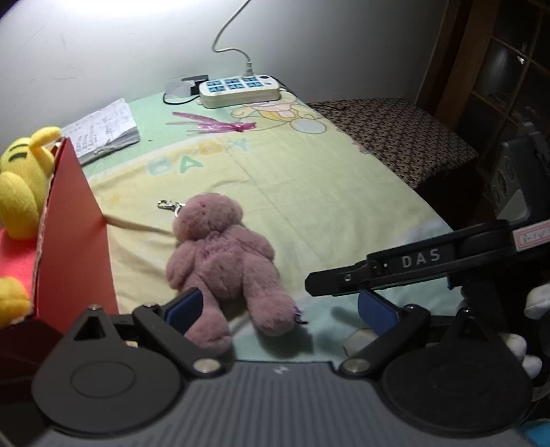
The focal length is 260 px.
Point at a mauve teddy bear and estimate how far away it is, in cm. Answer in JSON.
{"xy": [223, 265], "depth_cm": 19.9}
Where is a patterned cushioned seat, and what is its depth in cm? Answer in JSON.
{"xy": [395, 134], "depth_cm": 74.0}
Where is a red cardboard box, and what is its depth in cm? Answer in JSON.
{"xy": [74, 241], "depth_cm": 14.9}
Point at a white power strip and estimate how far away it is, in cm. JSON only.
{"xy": [239, 91], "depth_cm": 45.5}
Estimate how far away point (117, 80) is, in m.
0.42
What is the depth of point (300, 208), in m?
0.31
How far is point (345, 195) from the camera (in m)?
0.33
